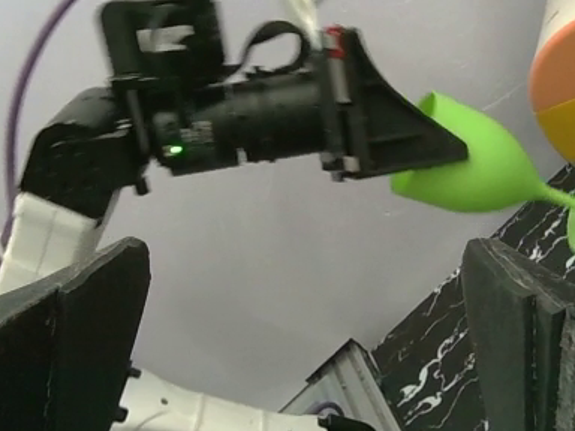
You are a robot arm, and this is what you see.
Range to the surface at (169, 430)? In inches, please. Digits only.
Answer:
20.3
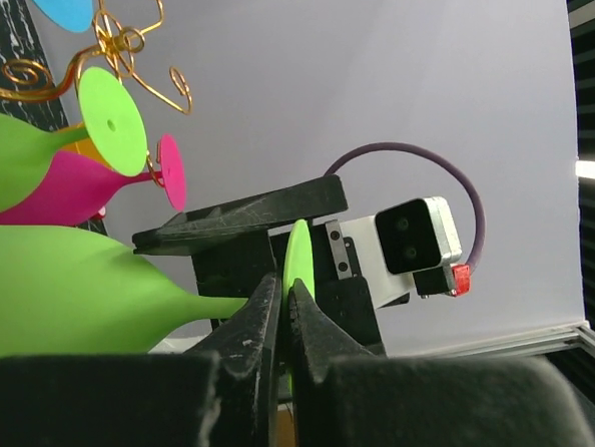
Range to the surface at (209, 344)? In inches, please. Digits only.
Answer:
3.1
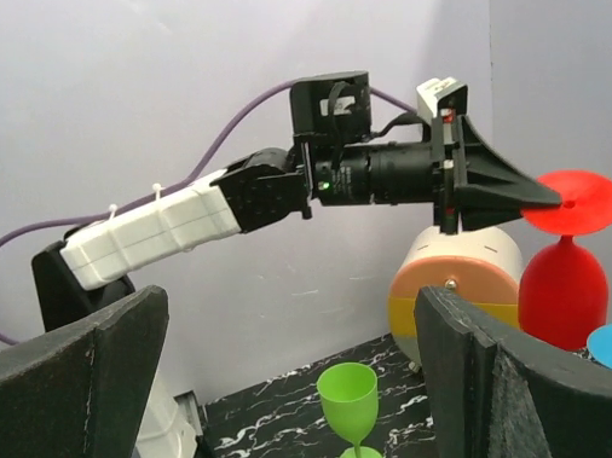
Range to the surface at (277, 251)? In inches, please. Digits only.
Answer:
36.0
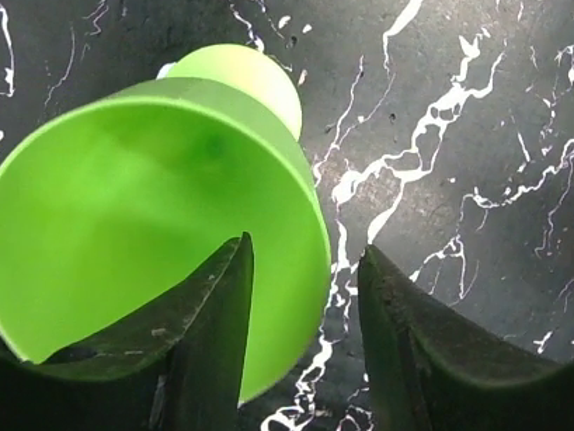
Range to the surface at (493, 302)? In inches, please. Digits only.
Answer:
12.7
